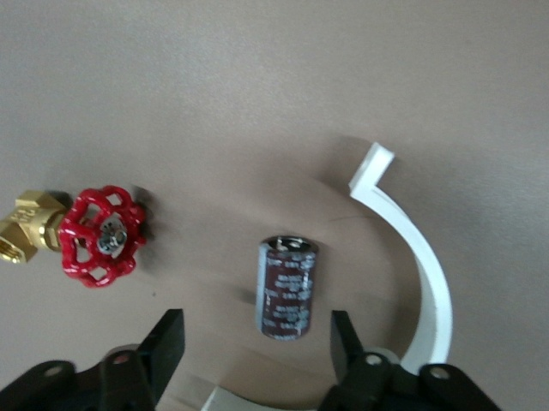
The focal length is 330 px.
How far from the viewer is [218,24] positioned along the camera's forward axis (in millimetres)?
161

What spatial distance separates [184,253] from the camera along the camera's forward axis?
19.2 cm

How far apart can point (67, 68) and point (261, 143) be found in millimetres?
112

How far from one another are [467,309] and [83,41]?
0.248 metres

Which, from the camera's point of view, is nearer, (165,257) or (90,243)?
(90,243)

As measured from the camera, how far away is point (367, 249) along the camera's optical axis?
17.8 cm

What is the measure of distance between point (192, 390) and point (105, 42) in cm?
21.1

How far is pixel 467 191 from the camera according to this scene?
0.164 metres

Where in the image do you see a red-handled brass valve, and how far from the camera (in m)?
(102, 235), 0.155 m

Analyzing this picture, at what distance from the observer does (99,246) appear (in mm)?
153

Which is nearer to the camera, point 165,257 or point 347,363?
point 347,363

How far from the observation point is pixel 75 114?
0.594ft

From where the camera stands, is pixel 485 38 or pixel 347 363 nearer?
pixel 347 363

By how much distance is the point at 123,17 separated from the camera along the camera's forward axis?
166 millimetres

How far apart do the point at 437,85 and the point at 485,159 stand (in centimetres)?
4.3

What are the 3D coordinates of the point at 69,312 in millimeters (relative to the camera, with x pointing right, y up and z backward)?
(-134, -67, -212)

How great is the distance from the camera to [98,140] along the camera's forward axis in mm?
183

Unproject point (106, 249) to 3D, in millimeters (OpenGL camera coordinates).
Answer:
(-82, -19, -158)
